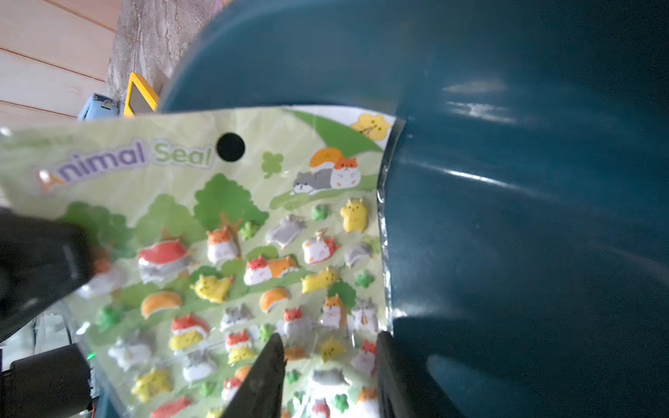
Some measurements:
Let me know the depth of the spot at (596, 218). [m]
0.064 metres
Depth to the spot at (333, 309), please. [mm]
94 millimetres
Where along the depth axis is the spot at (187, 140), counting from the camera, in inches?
2.6 inches
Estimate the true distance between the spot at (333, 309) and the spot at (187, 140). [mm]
68 millimetres
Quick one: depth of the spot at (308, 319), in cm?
9.3 centimetres
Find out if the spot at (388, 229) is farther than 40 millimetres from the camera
yes
